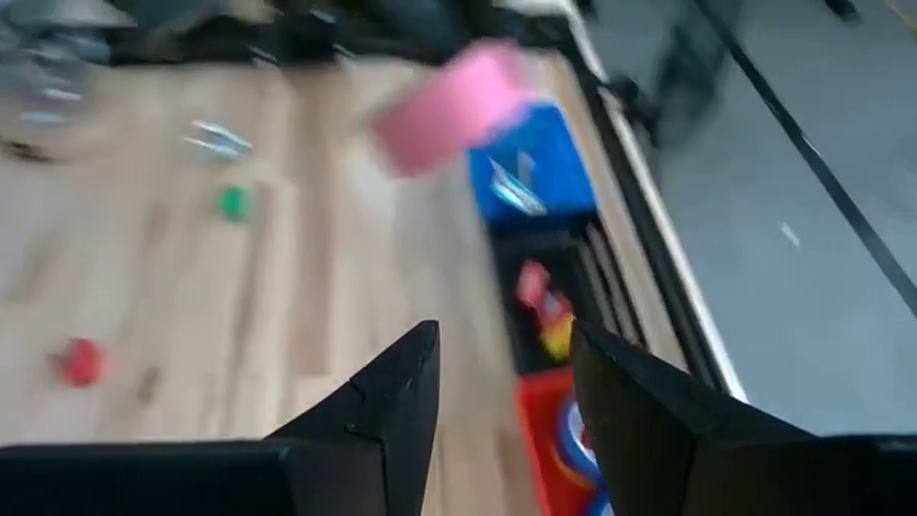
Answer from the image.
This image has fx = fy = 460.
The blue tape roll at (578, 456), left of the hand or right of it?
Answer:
Right
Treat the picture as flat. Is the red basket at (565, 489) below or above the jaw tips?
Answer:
Below
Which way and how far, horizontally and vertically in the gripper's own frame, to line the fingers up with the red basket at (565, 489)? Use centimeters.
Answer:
6.8 centimeters right; 24.0 centimeters down
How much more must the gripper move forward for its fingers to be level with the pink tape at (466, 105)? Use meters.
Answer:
0.071 meters
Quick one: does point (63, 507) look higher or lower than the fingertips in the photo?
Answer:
Lower
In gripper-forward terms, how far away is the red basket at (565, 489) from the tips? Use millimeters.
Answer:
178 millimeters
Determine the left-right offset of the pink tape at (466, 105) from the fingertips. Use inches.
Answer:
0.4 inches left
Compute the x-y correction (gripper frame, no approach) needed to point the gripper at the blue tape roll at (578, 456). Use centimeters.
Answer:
7.0 centimeters right; 19.3 centimeters down
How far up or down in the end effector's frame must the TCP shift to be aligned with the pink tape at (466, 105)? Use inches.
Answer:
1.9 inches up
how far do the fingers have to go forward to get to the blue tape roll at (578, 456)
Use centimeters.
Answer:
16.2 centimeters
